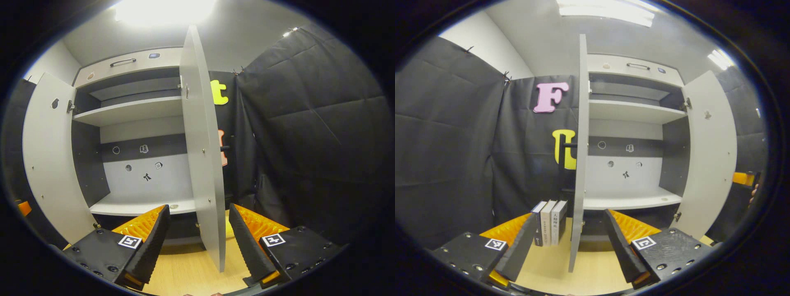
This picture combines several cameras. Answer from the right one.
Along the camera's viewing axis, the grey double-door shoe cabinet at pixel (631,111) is 46.5cm out.
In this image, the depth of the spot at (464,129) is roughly 55.9cm.
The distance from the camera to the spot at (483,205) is 63.4cm.
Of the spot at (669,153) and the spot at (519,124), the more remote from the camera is the spot at (519,124).
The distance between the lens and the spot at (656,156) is 66.3cm.
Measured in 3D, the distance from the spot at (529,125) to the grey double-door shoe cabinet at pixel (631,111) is 65.9cm.
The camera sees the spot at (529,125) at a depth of 80.1cm.
